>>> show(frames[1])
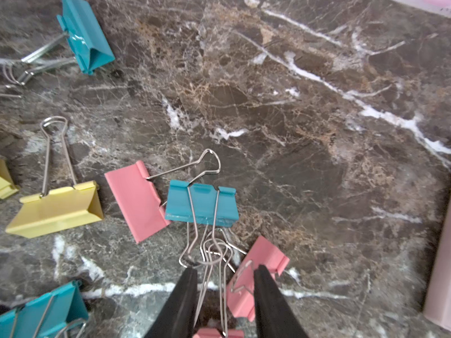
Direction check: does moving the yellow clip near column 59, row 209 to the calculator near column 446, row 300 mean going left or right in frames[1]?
right
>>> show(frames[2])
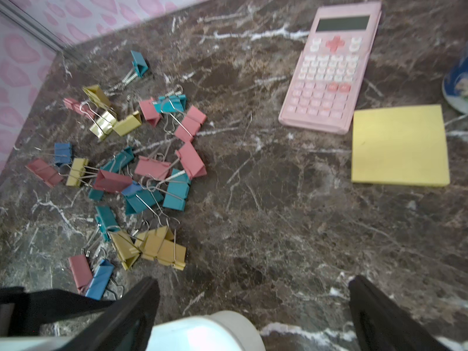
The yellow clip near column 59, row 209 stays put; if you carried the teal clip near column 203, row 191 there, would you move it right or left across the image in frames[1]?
left
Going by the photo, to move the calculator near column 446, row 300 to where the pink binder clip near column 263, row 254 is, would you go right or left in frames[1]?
left
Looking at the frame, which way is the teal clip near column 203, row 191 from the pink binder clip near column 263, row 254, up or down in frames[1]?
up
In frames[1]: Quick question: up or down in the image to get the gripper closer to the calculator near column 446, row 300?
down
